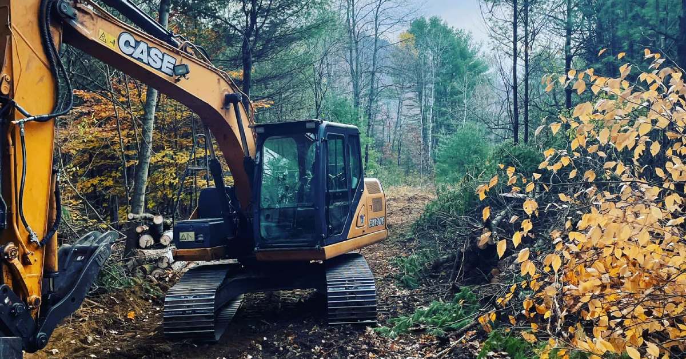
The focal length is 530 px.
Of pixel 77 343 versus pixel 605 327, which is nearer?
pixel 605 327

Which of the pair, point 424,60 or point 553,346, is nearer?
point 553,346

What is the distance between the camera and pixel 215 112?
19.4 feet

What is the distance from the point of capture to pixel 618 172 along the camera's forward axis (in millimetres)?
3684

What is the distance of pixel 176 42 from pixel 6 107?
2135mm

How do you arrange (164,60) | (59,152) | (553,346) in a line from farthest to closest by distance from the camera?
(59,152) > (164,60) > (553,346)

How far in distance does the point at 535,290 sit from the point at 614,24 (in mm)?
7741

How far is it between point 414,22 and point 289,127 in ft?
80.2

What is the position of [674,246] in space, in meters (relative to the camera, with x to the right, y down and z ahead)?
(2.17, 0.44, 3.49)

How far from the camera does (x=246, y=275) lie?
6.53 metres

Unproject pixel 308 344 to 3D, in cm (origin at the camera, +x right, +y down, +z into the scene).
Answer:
(-37, 175, 565)

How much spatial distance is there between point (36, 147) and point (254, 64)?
36.4 feet

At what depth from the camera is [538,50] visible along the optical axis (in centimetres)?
1159

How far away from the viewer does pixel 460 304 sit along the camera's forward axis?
550 cm

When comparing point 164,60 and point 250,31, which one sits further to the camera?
point 250,31

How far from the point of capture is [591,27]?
1041cm

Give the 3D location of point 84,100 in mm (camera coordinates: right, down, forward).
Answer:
(-5694, -1747, 11758)

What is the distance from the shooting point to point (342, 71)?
86.1 ft

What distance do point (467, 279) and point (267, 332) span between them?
269 cm

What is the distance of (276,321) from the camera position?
661cm

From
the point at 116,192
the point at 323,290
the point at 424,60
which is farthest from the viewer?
the point at 424,60

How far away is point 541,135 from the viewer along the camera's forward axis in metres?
9.27

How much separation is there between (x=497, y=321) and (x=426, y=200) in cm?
1140
